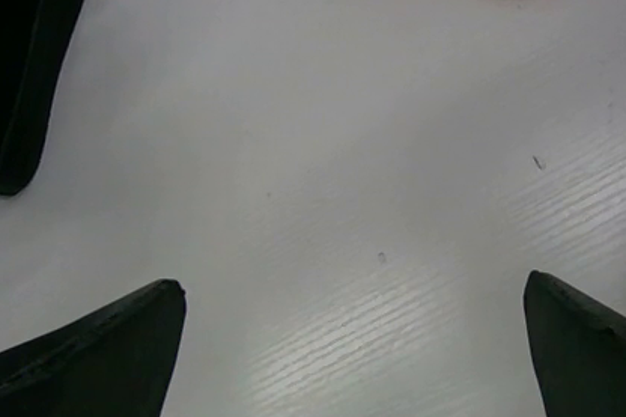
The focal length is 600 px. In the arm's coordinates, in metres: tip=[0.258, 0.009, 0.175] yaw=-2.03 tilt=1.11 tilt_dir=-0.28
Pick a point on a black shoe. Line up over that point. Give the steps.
Black shoe: pixel (9, 14)
Where the gripper would land: (471, 310)
Error right in the image ≈ -0.265 m
Error up in the image ≈ 0.184 m
Image right, in the arm's axes = (cos(yaw), sin(yaw)) = (cos(-2.03), sin(-2.03)) = (-0.443, -0.896)
Image up, in the arm's axes = (-sin(yaw), cos(yaw)) = (0.896, -0.443)
Move = error right × image right + error up × image up = -0.265 × (-0.443, -0.896) + 0.184 × (0.896, -0.443) = (0.282, 0.156) m
Target = tip + move = (0.258, 0.009) + (0.282, 0.156) = (0.540, 0.165) m
Distance to move = √(0.282² + 0.156²) = 0.322 m
Lined up before moving (within 0.02 m)? 0.322 ≥ 0.02, so no
